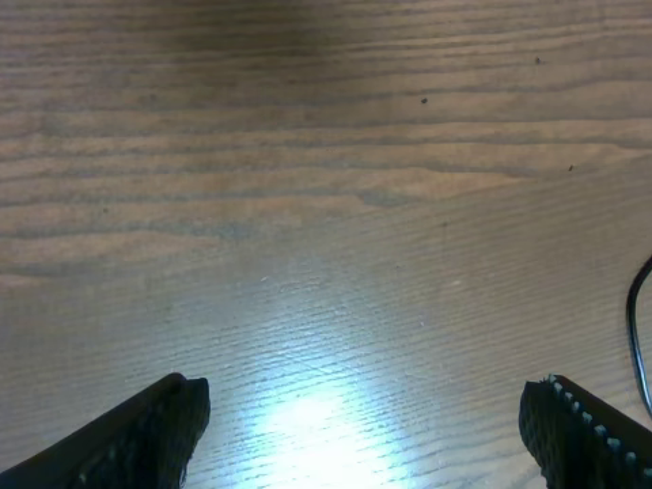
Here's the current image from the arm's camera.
The straight-line distance between the surface at (465, 458) and the surface at (632, 287) is one hundred sixty-one millimetres.
In the comparison between the surface at (3, 203) and the surface at (465, 458), the closer to the camera is the surface at (3, 203).
The surface at (632, 287) has a depth from the camera of two hundred eighty-one millimetres.
Looking at the surface at (616, 257) and the surface at (171, 260), the one further back is the surface at (616, 257).
From the viewpoint of this photo, the surface at (205, 118) is two hundred thirty-six millimetres away.
The z-distance from the camera to the surface at (342, 436) is two hundred fifty-nine millimetres.
Measured in 3D, the distance from the surface at (205, 118) to the surface at (616, 257) is two hundred seventy millimetres.
The distance of the surface at (342, 436) from the surface at (3, 203) is about two hundred fifteen millimetres.
